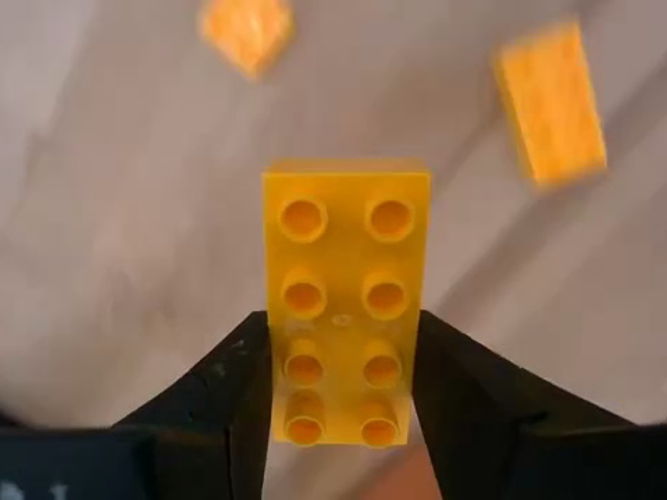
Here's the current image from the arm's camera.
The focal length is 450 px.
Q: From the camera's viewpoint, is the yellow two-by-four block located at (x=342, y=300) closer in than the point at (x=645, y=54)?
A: Yep
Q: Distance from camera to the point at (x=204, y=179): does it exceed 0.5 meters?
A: Nope
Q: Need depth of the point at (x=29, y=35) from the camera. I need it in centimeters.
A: 21.4 centimeters
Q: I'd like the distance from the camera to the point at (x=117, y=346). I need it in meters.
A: 0.282 meters
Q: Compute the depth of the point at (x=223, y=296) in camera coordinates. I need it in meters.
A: 0.269 meters
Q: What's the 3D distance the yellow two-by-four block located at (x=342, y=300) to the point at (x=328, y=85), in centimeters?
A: 16.3 centimeters
